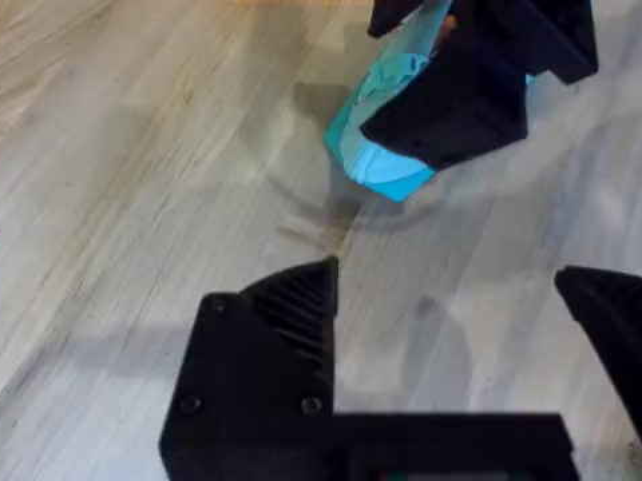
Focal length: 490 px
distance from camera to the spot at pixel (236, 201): 34.3 cm.
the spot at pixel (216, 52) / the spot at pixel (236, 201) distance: 11.8 cm.
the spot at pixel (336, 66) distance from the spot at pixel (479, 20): 19.5 cm.
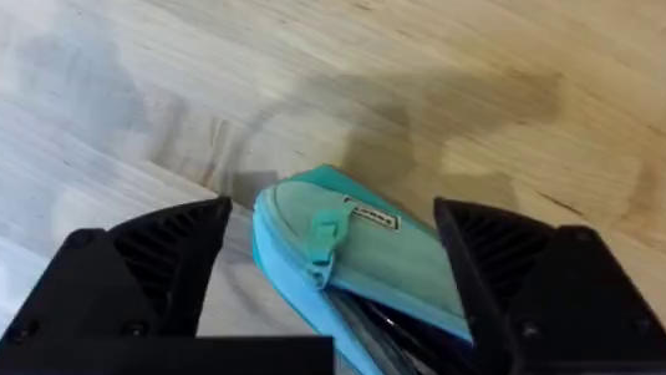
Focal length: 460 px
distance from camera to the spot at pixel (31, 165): 29.8 cm.
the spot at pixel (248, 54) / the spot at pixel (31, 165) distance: 16.2 cm.
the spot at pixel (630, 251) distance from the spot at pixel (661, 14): 14.5 cm.
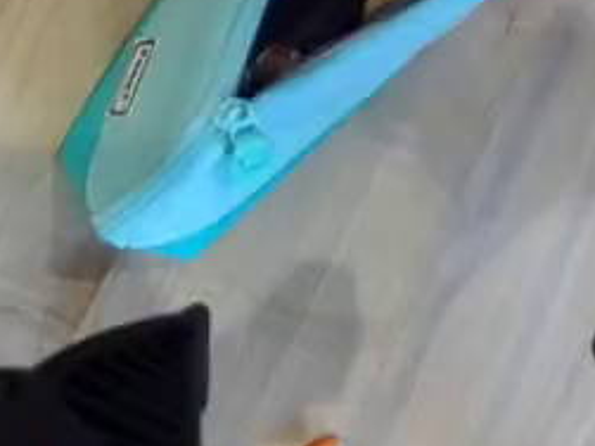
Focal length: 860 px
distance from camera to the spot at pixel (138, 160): 32.0 cm.
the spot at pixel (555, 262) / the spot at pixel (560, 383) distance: 6.2 cm.
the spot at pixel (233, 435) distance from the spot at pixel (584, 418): 18.9 cm.
